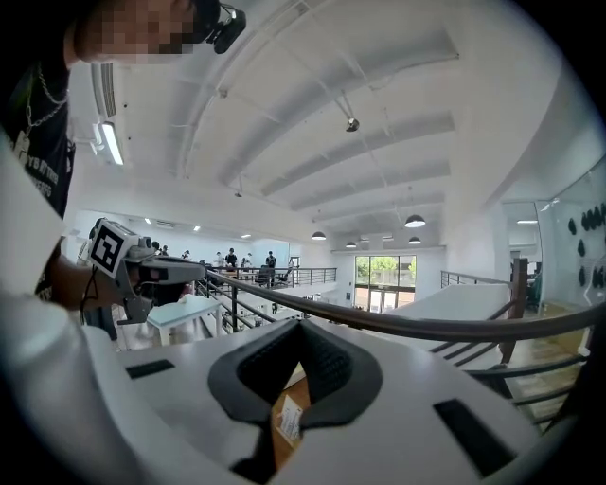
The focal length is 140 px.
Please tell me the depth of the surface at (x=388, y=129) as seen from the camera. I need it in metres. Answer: 2.08
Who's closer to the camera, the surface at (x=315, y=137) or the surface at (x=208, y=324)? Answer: surface at (x=208, y=324)
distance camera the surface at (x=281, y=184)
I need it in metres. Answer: 4.30
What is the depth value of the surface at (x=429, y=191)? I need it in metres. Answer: 3.65
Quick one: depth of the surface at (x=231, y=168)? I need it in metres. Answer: 3.35
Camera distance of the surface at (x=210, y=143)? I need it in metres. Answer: 2.37
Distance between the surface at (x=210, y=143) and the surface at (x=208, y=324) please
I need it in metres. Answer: 3.59
